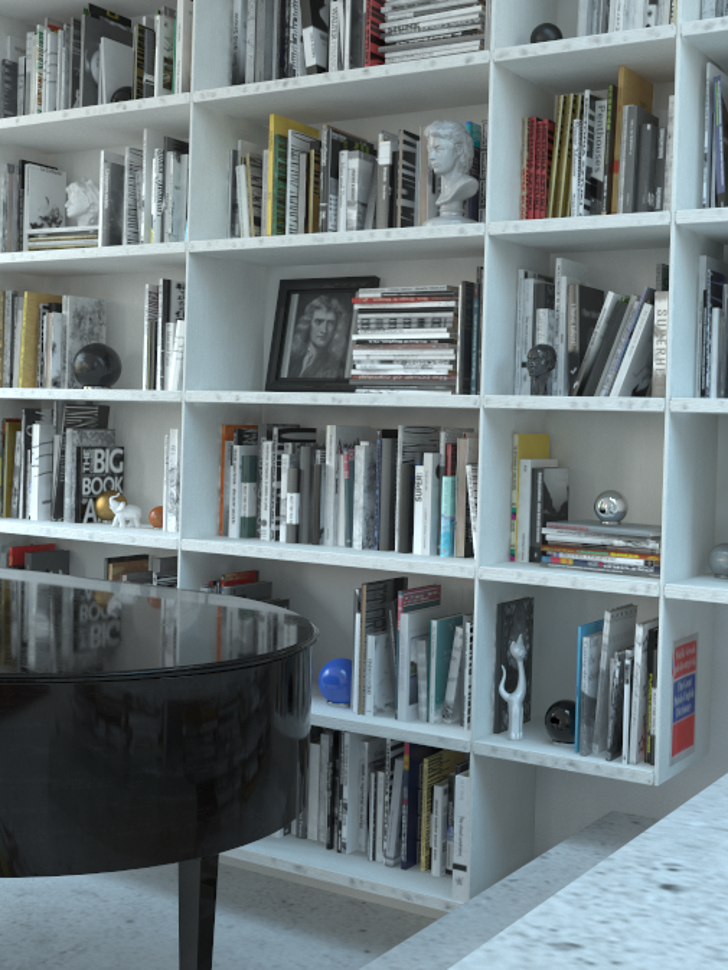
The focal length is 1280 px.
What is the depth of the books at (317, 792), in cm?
319.5
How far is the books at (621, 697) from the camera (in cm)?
266.1
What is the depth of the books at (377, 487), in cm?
307.8
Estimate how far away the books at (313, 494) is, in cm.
318.0
